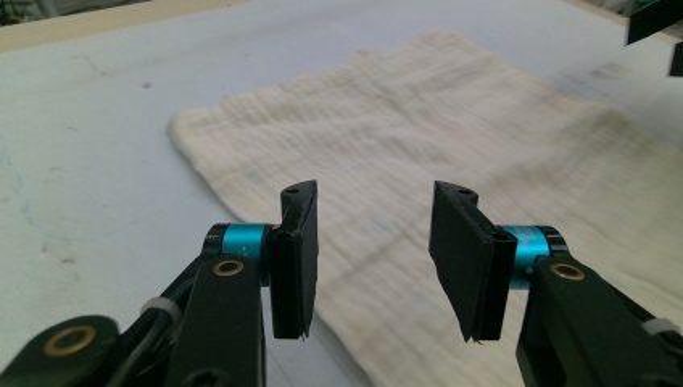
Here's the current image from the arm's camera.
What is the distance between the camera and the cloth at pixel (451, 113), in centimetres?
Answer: 27.3 cm
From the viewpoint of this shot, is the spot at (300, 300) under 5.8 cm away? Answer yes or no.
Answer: no
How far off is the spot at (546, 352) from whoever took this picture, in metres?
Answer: 0.070 m
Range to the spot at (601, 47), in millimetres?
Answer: 389 mm
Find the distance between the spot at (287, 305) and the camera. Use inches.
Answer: 3.0 in
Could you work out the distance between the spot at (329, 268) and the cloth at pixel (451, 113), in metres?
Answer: 0.168 m
